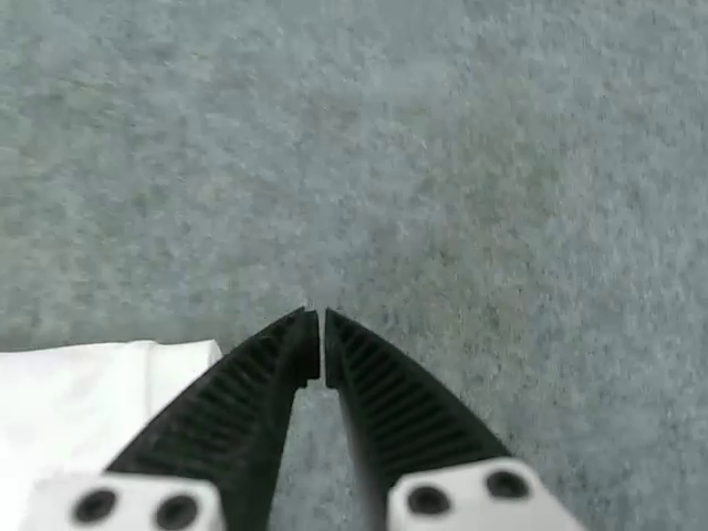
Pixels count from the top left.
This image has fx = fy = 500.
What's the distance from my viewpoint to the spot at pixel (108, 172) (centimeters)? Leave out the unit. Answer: 17.8
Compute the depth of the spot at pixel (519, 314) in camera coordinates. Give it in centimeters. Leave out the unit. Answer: 19.9
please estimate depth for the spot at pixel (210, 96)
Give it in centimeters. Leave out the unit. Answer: 19.3
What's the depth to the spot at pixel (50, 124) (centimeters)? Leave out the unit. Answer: 17.7
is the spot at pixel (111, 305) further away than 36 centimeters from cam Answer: no
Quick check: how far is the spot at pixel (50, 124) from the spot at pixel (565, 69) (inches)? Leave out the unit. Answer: 8.5
